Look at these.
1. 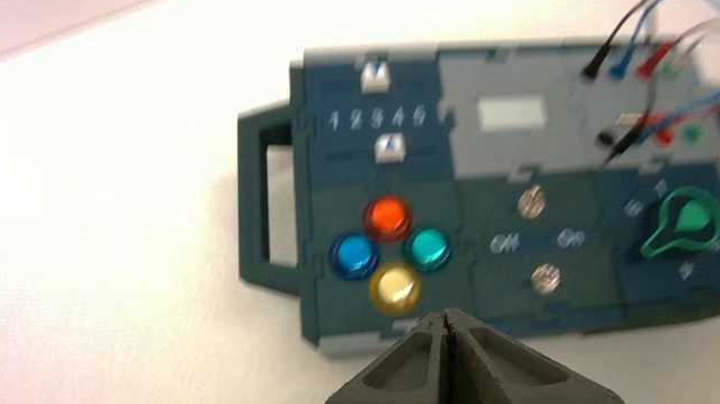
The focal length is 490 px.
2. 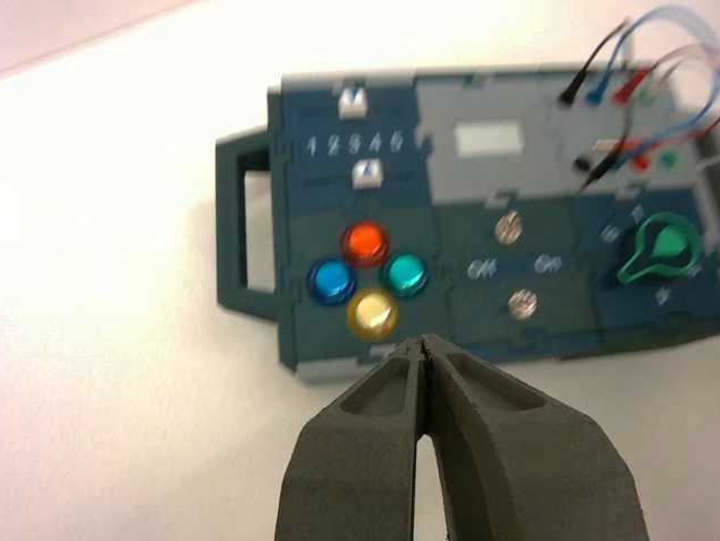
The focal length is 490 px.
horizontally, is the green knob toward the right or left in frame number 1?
right
